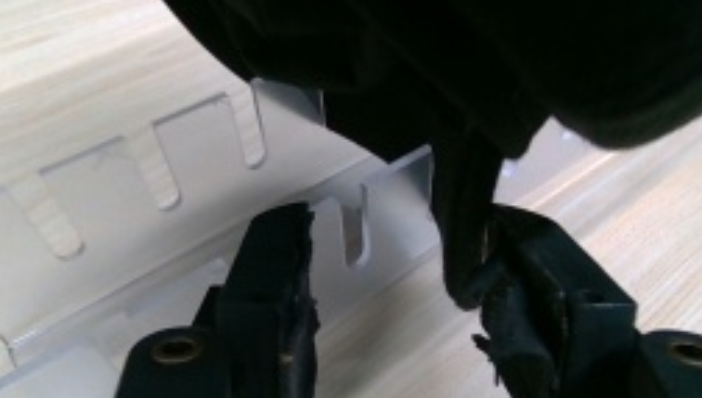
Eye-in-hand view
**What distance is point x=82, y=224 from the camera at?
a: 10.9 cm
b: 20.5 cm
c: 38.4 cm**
b

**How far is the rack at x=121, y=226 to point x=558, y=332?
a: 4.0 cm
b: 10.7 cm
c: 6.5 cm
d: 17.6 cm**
d

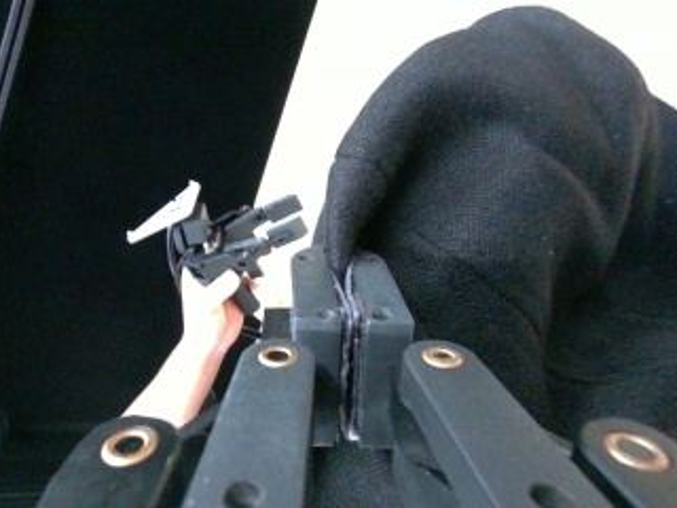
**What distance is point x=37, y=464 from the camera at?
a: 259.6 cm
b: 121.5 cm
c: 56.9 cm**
b

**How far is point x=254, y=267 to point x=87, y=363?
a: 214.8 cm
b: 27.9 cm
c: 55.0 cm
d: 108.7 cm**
d

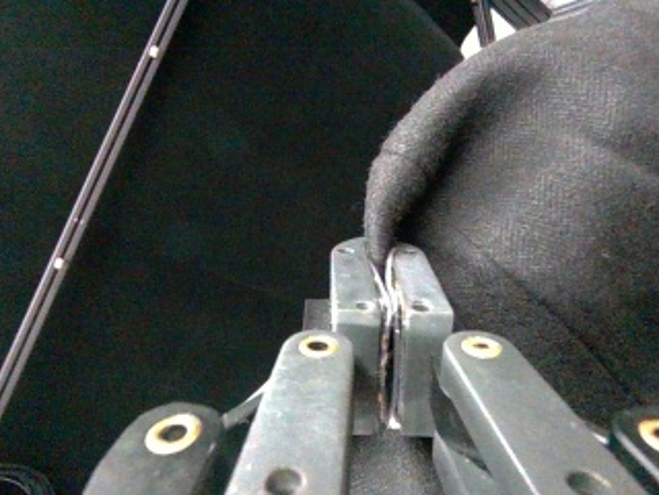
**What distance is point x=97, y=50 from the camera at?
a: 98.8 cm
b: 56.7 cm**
a

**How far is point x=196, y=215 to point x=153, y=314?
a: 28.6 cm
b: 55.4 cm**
a

